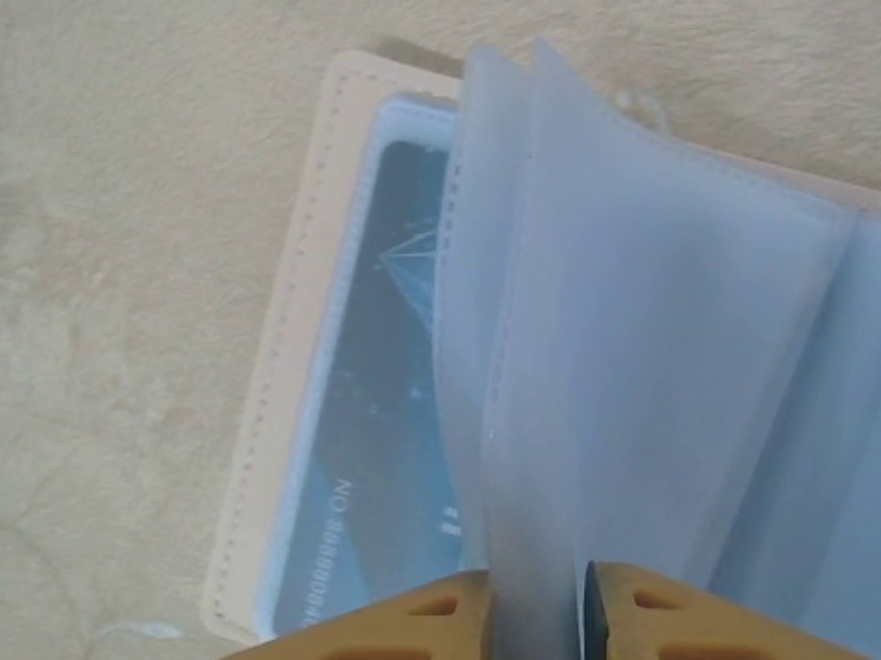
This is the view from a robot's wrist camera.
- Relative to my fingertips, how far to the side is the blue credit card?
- 3.0 centimeters left
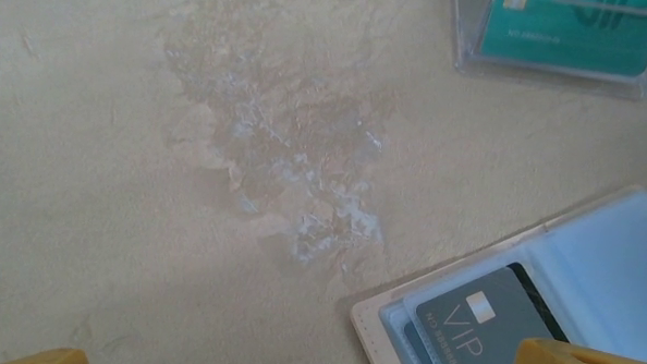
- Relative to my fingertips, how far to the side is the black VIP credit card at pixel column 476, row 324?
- 7.0 centimeters right
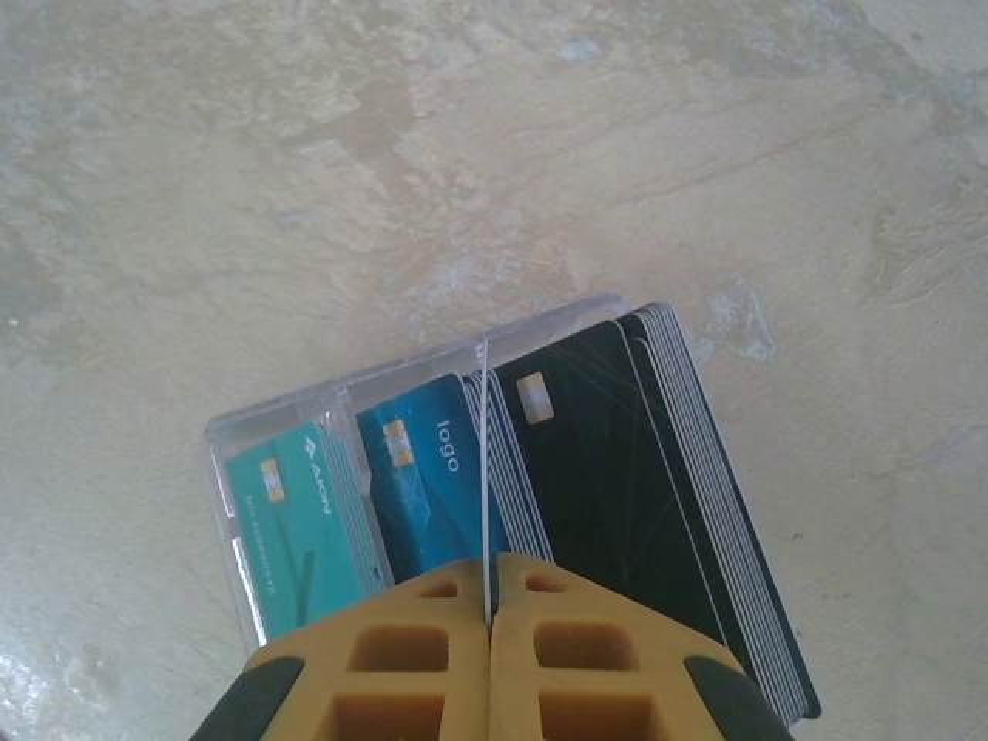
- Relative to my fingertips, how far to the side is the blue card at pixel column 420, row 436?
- 1.7 centimeters left
